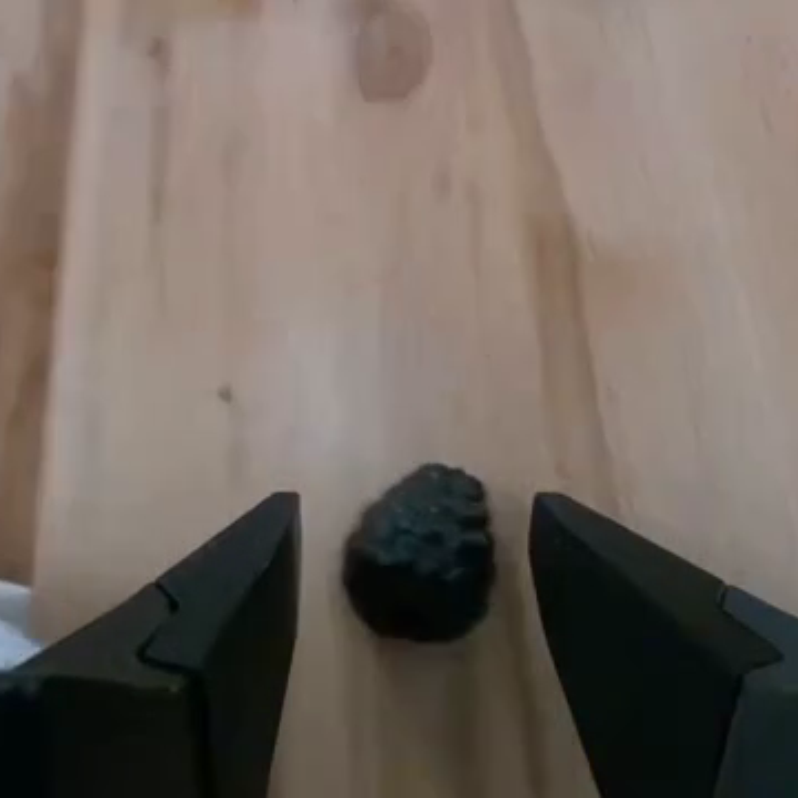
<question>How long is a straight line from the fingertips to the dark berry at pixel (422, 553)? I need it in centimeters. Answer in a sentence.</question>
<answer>Distance from the claw tips to the dark berry at pixel (422, 553) is estimated at 0.5 cm.</answer>
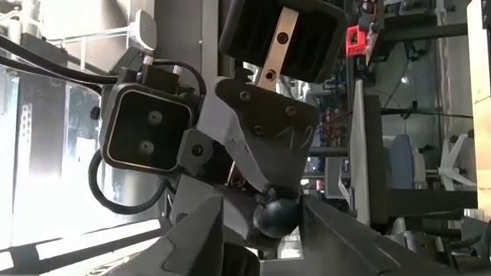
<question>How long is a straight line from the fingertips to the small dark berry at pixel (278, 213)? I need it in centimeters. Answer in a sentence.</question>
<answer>Distance from the claw tips to the small dark berry at pixel (278, 213) is estimated at 0.9 cm.</answer>
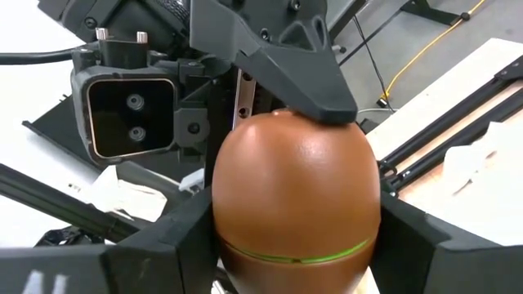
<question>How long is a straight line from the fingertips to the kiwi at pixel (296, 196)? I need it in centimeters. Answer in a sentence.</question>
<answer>Distance from the claw tips to the kiwi at pixel (296, 196) is estimated at 4.8 cm.</answer>
